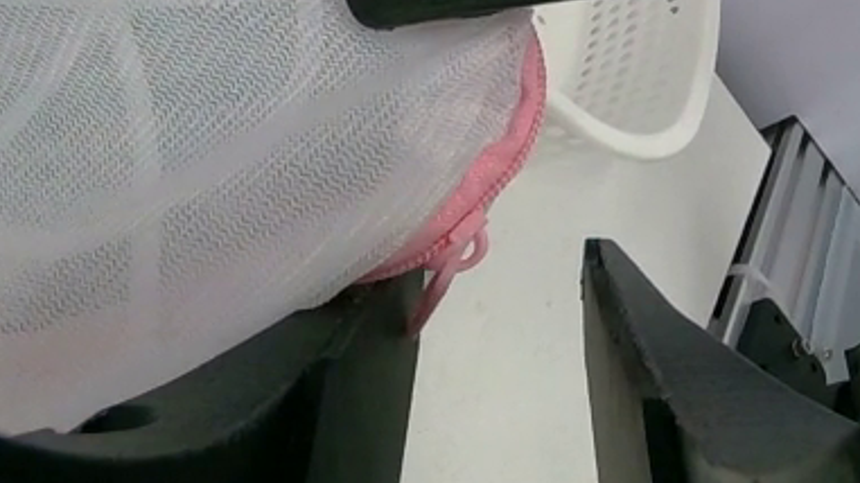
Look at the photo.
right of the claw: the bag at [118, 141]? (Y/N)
N
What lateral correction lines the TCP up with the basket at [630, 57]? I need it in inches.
right: 2.1 in
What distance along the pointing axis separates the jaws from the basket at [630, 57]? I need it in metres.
around 0.243 m
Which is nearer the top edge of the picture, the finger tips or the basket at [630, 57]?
the basket at [630, 57]
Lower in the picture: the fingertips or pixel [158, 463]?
pixel [158, 463]
